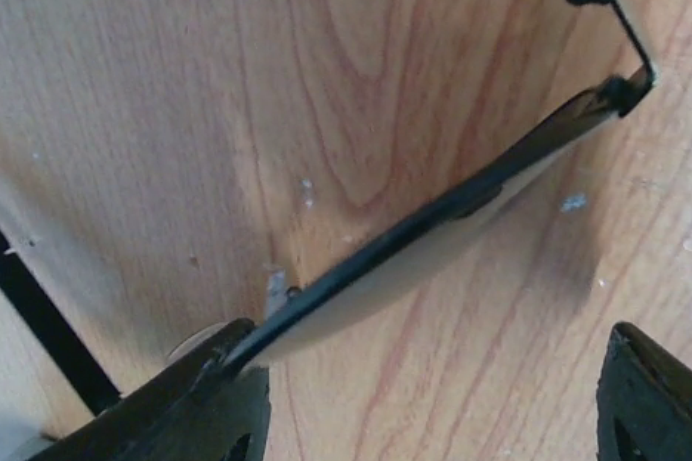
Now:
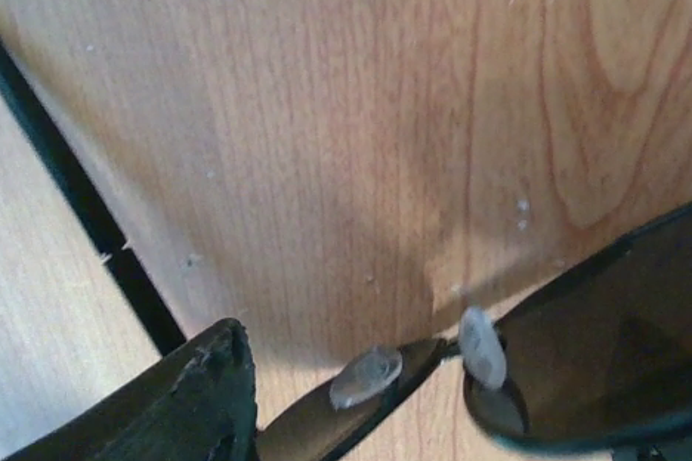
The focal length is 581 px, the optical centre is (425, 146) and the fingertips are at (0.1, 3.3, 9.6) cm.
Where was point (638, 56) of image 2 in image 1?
[374, 44]
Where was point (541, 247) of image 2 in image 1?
[330, 224]
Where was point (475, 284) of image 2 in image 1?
[281, 259]
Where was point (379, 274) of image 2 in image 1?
[198, 251]
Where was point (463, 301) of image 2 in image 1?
[274, 277]
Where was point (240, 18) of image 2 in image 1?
[36, 4]
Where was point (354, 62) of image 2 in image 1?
[141, 48]
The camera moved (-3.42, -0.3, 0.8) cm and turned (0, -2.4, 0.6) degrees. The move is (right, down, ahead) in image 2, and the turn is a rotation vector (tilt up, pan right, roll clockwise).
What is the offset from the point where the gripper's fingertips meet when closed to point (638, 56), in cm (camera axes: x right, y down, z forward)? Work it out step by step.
Same point in image 1: (374, 44)
Lens distortion: small
Without the rotation = (374, 44) rotated by (0, 2.4, -0.6) degrees = (397, 45)
Disparity in x = 397 − 638 = -241 px
Pixels from centre = 397 − 425 = -28 px
Depth = (focal length × move right − pixels from centre × move ahead) ÷ disparity = (581 × (-3.42) − (-28) × 0.8) ÷ (-241) = (-1987.02 − (-22.4)) ÷ (-241) = -1964.62 ÷ (-241) = 8.2 cm
Right of the camera = (x − centre x) × depth ÷ focal length = (638 − 425) × 8.2 ÷ 581 = 3.0 cm
Down from the camera = (y − centre y) × depth ÷ focal length = (56 − 146) × 8.2 ÷ 581 = -1.3 cm
Offset = (right, down, depth) − fingertips = (3.0, -1.3, 8.2) − (0.1, 3.3, 9.6) = (2.9, -4.6, -1.4) cm
Would closing now pinch that exact spot? no
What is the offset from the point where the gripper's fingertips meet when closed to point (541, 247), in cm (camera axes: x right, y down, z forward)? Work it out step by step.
Same point in image 1: (330, 224)
Lens distortion: small
Without the rotation = (330, 224) rotated by (0, 2.4, -0.6) degrees = (356, 224)
Disparity in x = 356 − 541 = -185 px
Pixels from centre = 356 − 425 = -69 px
Depth = (focal length × move right − pixels from centre × move ahead) ÷ disparity = (581 × (-3.42) − (-69) × 0.8) ÷ (-185) = (-1987.02 − (-55.2)) ÷ (-185) = -1931.82 ÷ (-185) = 10.4 cm
Right of the camera = (x − centre x) × depth ÷ focal length = (541 − 425) × 10.4 ÷ 581 = 2.1 cm
Down from the camera = (y − centre y) × depth ÷ focal length = (247 − 146) × 10.4 ÷ 581 = 1.8 cm
Offset = (right, down, depth) − fingertips = (2.1, 1.8, 10.4) − (0.1, 3.3, 9.6) = (2.0, -1.5, 0.8) cm
Would closing now pinch that exact spot? maybe
